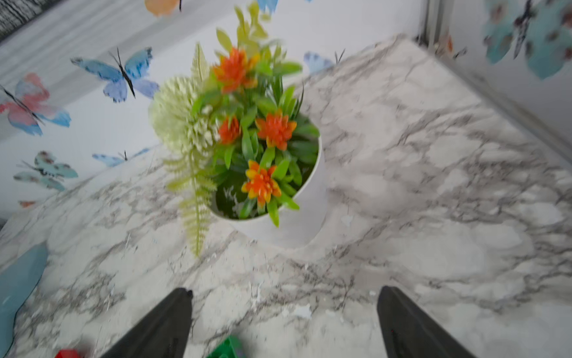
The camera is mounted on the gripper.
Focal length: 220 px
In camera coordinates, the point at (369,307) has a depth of 9 inches.
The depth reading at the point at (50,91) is 16 inches.
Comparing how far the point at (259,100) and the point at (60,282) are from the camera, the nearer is the point at (259,100).
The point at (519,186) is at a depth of 9 inches.
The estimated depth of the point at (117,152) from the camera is 20 inches.
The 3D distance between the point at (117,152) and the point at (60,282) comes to 11 inches.
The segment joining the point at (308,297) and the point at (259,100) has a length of 8 inches.
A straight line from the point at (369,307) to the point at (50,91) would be 24 inches long.
